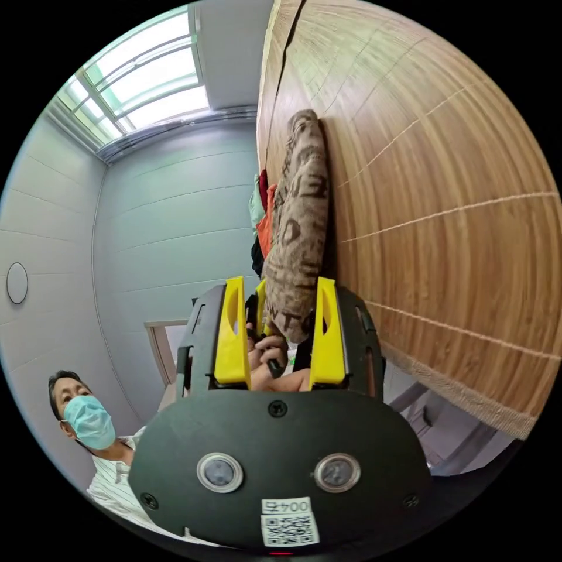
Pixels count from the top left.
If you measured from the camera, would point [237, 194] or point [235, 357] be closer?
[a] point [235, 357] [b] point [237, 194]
a
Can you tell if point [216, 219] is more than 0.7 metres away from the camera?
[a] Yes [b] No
a
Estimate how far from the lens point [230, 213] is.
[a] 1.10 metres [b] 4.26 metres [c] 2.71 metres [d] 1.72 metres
d
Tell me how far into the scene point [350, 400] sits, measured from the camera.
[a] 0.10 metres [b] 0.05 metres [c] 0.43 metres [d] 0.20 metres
b
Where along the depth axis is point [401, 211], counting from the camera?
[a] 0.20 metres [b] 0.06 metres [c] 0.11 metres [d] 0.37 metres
c
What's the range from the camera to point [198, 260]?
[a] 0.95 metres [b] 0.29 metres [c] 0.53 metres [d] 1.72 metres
d
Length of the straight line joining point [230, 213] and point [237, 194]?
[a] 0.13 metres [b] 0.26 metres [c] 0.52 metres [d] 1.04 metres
b
